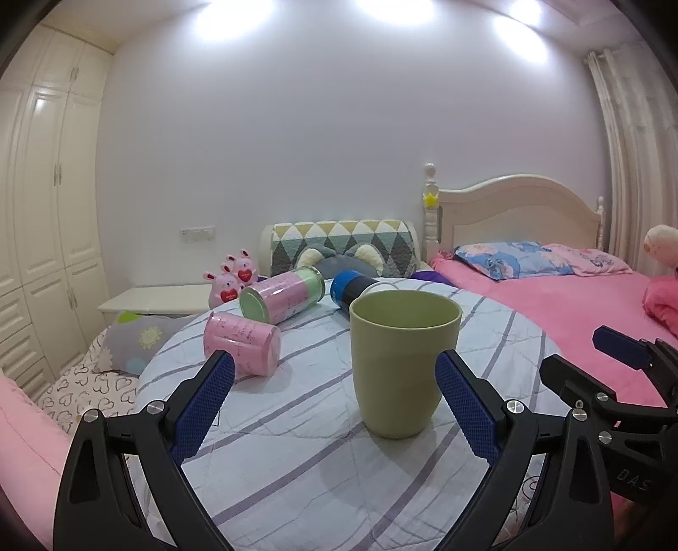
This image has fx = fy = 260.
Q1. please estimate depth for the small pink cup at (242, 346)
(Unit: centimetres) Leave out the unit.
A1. 24

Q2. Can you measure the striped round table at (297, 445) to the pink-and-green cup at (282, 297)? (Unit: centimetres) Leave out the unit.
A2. 23

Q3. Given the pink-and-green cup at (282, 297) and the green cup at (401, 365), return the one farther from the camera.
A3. pink-and-green cup

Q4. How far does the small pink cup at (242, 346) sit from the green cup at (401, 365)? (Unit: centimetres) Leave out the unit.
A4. 16

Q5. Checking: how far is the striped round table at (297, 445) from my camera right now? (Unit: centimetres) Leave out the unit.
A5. 17

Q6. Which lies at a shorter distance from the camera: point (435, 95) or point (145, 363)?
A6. point (145, 363)

